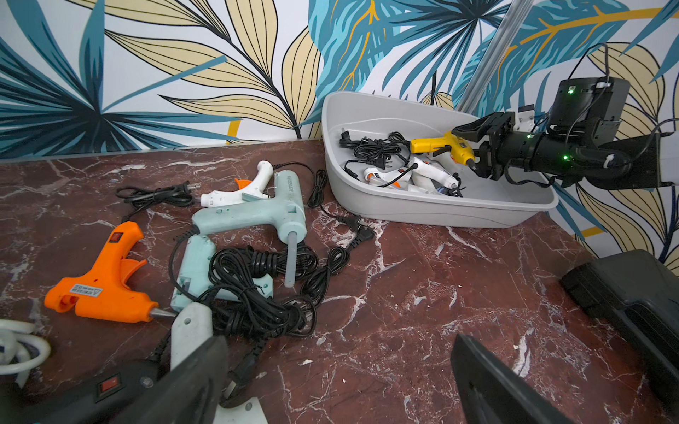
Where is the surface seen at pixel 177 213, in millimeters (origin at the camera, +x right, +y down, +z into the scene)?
(-248, 4, 365)

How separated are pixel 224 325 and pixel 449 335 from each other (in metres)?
0.295

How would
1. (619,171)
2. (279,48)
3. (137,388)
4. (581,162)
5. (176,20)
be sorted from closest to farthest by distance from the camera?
(137,388) → (619,171) → (581,162) → (176,20) → (279,48)

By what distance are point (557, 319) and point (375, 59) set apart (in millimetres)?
584

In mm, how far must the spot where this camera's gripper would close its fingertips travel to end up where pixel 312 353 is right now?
220

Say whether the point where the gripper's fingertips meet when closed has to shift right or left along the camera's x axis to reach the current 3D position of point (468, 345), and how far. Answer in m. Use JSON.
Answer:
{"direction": "right", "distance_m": 0.046}

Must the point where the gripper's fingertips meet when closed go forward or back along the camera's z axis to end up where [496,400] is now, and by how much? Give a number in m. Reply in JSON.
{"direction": "back", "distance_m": 0.024}

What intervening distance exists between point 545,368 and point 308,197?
0.431 metres

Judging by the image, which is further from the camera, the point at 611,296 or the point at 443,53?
the point at 443,53

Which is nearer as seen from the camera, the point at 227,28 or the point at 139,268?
the point at 139,268

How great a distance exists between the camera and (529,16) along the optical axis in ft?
1.927

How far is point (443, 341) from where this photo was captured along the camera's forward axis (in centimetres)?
32.6

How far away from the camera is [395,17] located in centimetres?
50.0

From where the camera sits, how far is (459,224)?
45.8cm

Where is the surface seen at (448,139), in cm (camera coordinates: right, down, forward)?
(25.0, -15.3, 54.4)

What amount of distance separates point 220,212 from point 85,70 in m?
0.300

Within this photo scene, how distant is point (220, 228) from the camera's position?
31.3 centimetres

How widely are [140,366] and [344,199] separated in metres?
0.310

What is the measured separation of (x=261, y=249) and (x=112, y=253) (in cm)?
17.2

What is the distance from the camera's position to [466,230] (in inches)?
18.90

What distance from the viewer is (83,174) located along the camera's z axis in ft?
1.226

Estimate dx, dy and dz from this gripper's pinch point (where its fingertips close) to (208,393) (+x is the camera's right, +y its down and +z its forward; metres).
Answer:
(-0.046, 0.010, -0.012)

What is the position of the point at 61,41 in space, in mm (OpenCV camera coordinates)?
(-382, -218, 327)

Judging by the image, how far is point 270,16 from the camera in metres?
0.409

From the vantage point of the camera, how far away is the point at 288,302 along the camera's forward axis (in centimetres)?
28.7

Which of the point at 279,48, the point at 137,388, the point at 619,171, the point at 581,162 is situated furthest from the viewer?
the point at 279,48

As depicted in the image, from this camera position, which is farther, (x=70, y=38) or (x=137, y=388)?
(x=70, y=38)
